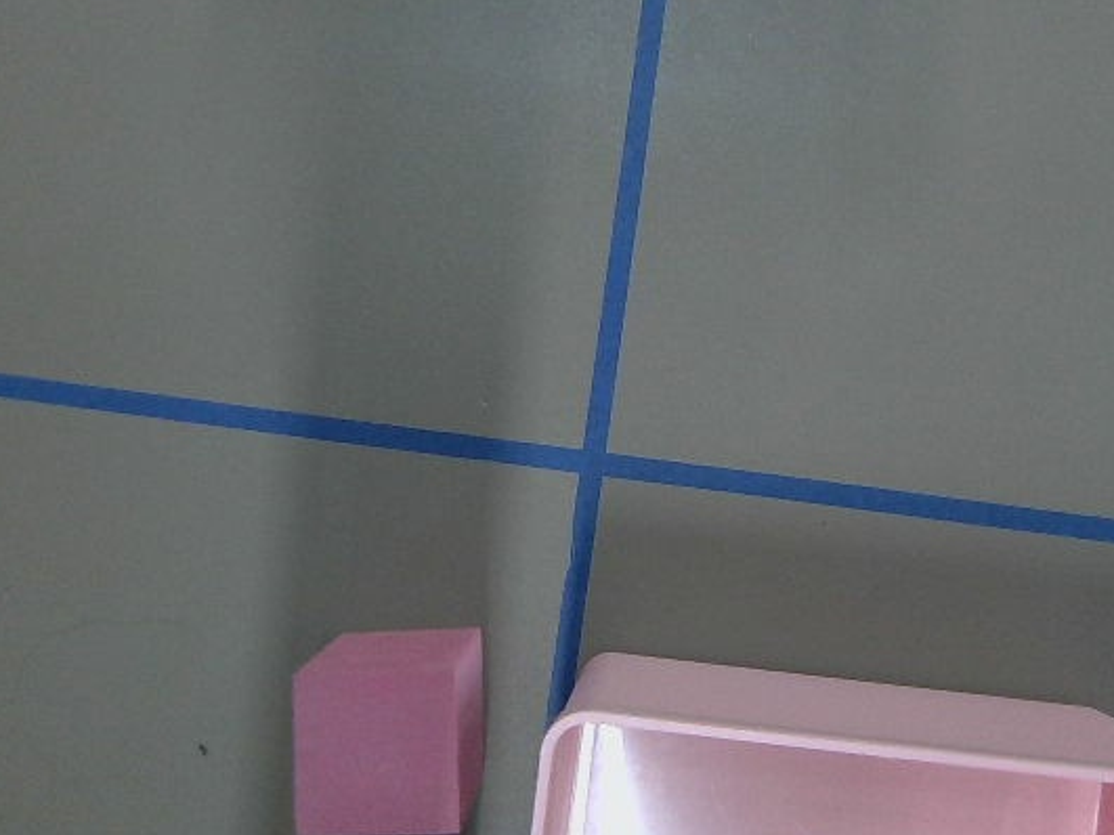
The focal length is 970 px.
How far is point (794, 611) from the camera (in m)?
0.416
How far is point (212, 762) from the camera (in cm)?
41.4
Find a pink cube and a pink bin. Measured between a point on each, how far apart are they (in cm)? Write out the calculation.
Pink cube: pixel (387, 703), depth ≈ 35.3 cm
Pink bin: pixel (672, 756), depth ≈ 41.4 cm
Gap across the image ≈ 11.6 cm
Depth gap = 41.4 - 35.3 = 6.1 cm
Total distance = √(gap across the image² + depth gap²) = √(11.6² + 6.1²) = 13.1 cm
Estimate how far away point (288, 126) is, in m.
0.418
